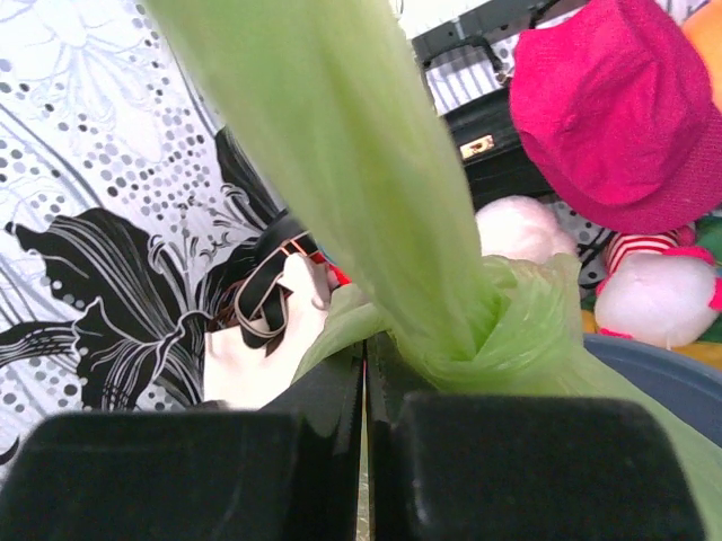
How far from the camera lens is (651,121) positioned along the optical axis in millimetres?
379

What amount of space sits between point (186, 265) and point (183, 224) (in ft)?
0.22

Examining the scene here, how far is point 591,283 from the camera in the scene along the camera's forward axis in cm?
63.9

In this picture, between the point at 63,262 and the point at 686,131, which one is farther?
the point at 63,262

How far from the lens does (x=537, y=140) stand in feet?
1.37

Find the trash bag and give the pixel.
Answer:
(372, 203)

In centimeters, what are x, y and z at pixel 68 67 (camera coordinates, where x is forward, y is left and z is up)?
(60.2, 41.0, 29.2)

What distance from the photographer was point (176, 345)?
0.71 metres

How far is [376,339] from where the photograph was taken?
124 millimetres

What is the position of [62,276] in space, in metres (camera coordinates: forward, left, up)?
(0.590, 0.408, 0.000)

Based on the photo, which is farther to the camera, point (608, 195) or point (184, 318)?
point (184, 318)

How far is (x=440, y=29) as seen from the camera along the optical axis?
52.3 centimetres

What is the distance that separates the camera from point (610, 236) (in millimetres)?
569

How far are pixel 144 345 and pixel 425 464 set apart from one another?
2.403 feet

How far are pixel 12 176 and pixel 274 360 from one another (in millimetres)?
417

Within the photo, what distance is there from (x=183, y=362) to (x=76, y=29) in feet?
1.69

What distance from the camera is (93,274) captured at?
24.40 inches

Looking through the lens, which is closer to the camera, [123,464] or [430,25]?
[123,464]
